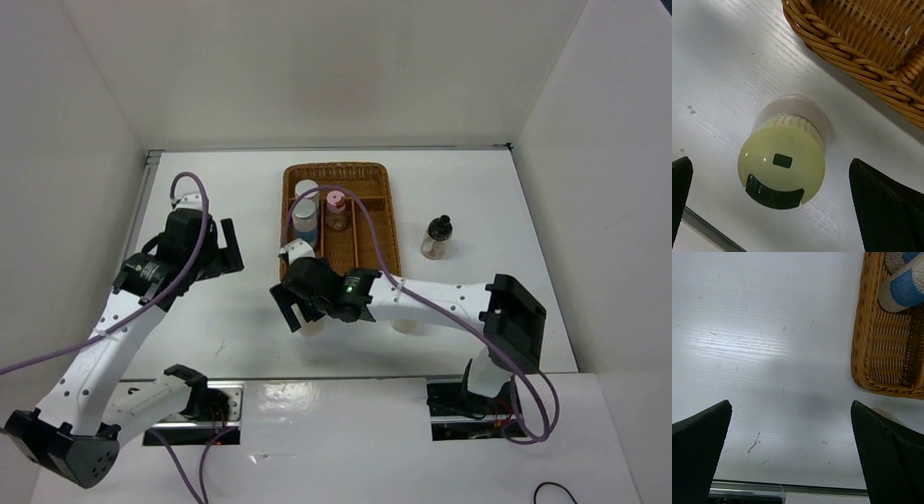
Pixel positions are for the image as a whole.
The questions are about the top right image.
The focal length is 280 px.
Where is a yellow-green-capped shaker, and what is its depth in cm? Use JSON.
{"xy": [782, 170], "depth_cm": 14.5}
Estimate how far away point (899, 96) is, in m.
0.175
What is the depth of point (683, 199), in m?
0.138
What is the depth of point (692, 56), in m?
0.245
